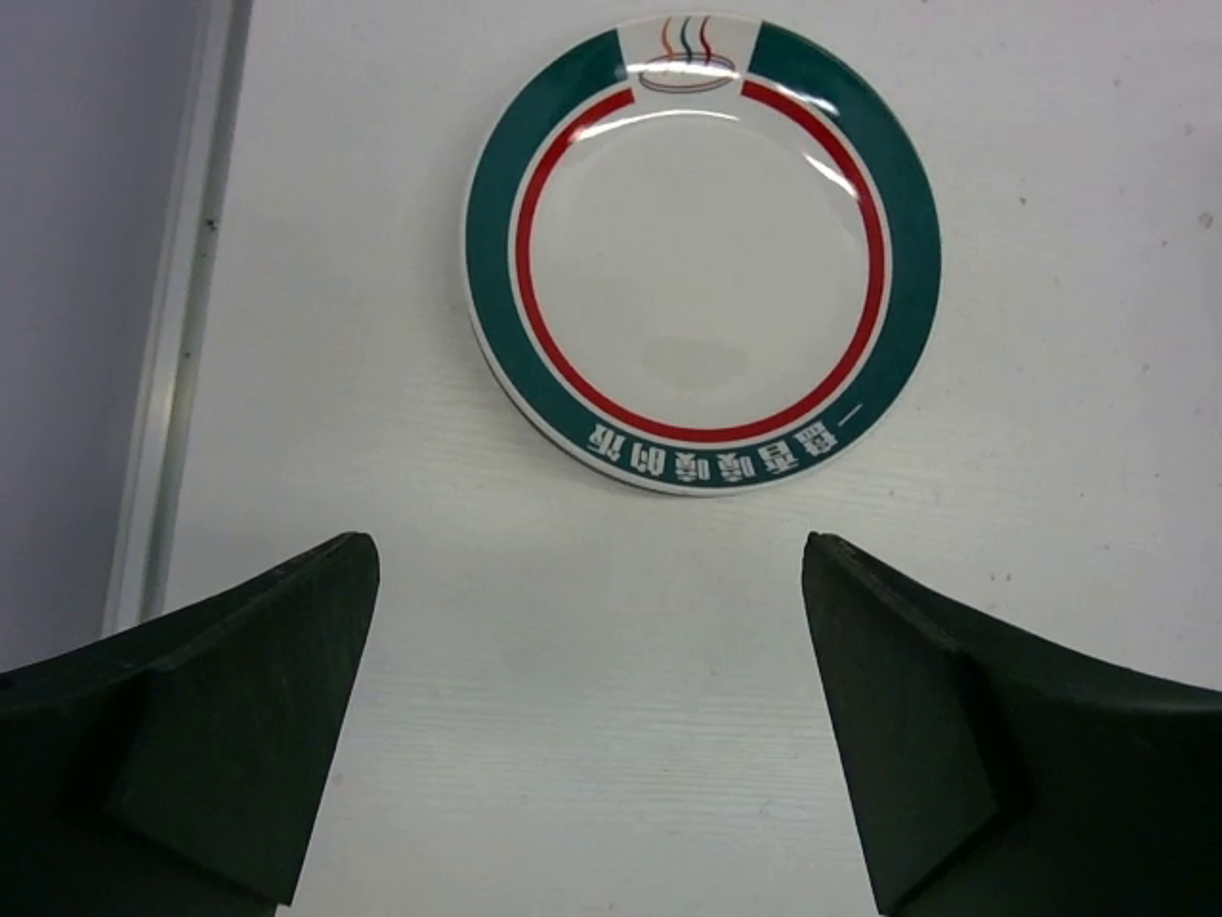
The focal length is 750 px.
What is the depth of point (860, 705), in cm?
11.6
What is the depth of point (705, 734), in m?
0.330
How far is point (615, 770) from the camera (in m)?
0.326
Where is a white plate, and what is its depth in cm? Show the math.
Location: (701, 230)
Endpoints: (470, 289), (935, 218)
Span in the image = √((935 − 470)² + (289 − 218)²) = 470 px
Physical span ≈ 19.9 cm
Distance from the camera = focal length × physical span / span in the image = 750 × 19.9 / 470 = 31.8 cm
